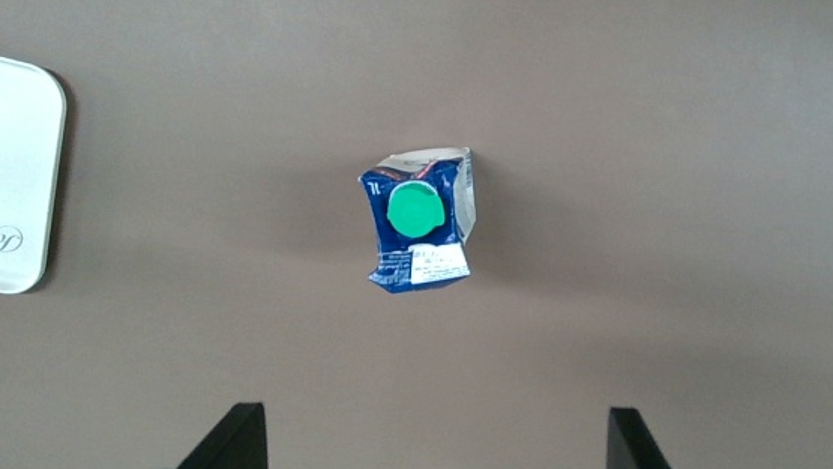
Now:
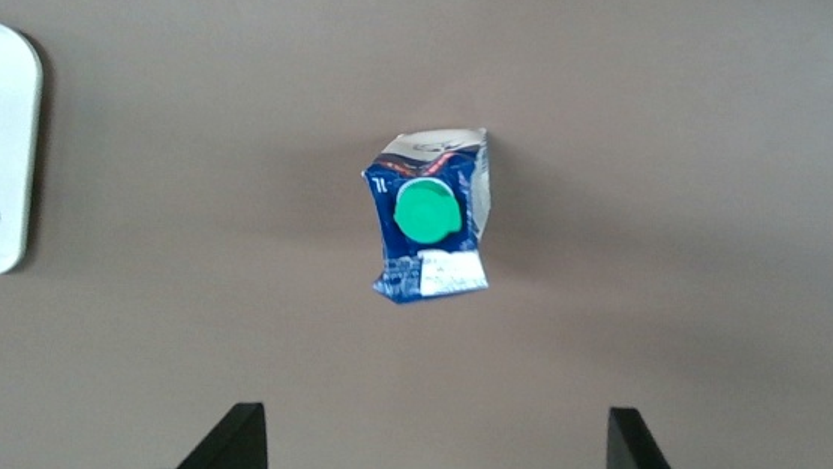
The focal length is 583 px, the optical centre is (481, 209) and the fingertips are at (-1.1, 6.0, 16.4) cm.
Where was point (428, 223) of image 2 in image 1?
[416, 219]
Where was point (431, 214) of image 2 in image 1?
[419, 211]
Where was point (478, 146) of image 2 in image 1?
[461, 158]
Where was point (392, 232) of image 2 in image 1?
[385, 229]
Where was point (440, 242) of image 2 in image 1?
[427, 236]
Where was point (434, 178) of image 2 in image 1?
[421, 181]
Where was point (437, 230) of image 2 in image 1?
[424, 226]
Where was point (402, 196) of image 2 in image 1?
[394, 196]
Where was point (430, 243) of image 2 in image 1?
[419, 238]
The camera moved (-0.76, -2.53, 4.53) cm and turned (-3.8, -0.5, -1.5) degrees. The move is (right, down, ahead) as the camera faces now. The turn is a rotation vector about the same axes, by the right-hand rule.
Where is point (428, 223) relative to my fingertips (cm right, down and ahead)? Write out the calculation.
Same point in image 1: (416, 219)
Lens distortion: small
With the camera's turn undone = (416, 219) rotated by (3.8, 0.5, 1.5) degrees = (421, 179)
Disparity in y = 179 - 223 = -44 px
Pixels from centre = 179 - 209 = -30 px
Depth = (focal length * move down - pixels from centre * move ahead) / disparity = (583 * (-2.53) - (-30) * 4.53) / (-44) = (-1474.99 - (-135.9)) / (-44) = -1339.09 / (-44) = 30.4 cm
Right of the camera = (x - centre x) * depth / focal length = (428 - 481) * 30.4 / 583 = -2.8 cm
Down from the camera = (y - centre y) * depth / focal length = (223 - 209) * 30.4 / 583 = 0.7 cm
Offset = (right, down, depth) - fingertips = (-2.8, 0.7, 30.4) - (-1.1, 6.0, 16.4) = (-1.7, -5.3, 14.0) cm
Would closing now pinch that exact spot? no
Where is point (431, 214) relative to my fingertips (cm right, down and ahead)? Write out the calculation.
Same point in image 1: (419, 211)
Lens distortion: small
With the camera's turn undone = (419, 211) rotated by (3.8, 0.5, 1.5) degrees = (424, 171)
Disparity in y = 171 - 214 = -43 px
Pixels from centre = 171 - 209 = -38 px
Depth = (focal length * move down - pixels from centre * move ahead) / disparity = (583 * (-2.53) - (-38) * 4.53) / (-43) = (-1474.99 - (-172.14)) / (-43) = -1302.85 / (-43) = 30.3 cm
Right of the camera = (x - centre x) * depth / focal length = (431 - 481) * 30.3 / 583 = -2.6 cm
Down from the camera = (y - centre y) * depth / focal length = (214 - 209) * 30.3 / 583 = 0.3 cm
Offset = (right, down, depth) - fingertips = (-2.6, 0.3, 30.3) - (-1.1, 6.0, 16.4) = (-1.5, -5.7, 13.9) cm
Would closing now pinch that exact spot? no
